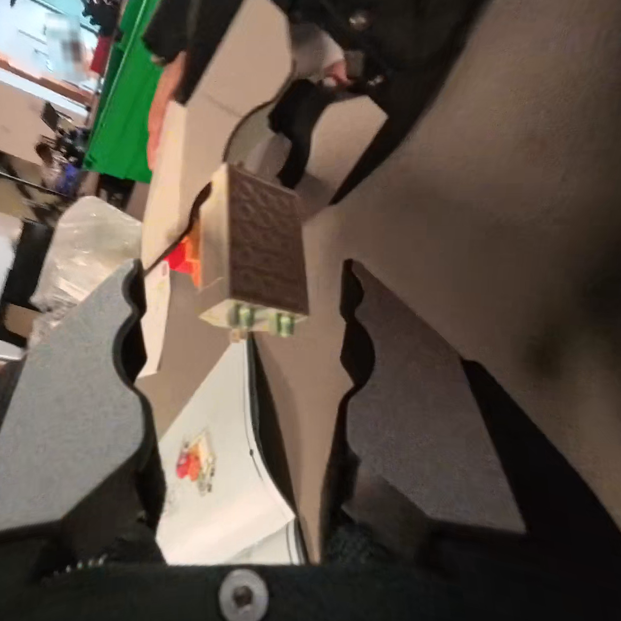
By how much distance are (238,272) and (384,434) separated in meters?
0.069

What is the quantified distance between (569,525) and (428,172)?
0.477 feet

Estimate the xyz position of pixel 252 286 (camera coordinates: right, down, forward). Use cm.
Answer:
(-1.9, -0.7, 12.9)

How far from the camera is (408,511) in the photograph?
67 millimetres

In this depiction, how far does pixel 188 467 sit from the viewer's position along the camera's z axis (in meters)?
0.267

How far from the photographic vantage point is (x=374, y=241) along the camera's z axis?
0.200m

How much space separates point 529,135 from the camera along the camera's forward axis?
154 mm

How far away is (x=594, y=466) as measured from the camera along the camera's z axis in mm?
117

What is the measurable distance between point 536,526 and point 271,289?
0.089 meters

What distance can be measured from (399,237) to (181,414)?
8.81 inches

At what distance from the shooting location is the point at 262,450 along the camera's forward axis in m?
0.210

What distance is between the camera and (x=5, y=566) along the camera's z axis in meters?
0.051

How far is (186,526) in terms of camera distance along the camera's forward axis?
0.251 m

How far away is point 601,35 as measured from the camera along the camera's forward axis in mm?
144

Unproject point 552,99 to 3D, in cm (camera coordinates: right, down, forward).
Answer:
(7.4, -6.7, 15.0)

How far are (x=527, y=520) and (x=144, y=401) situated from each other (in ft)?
0.211

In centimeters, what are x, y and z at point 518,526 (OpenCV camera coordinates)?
(2.9, 3.1, 6.7)
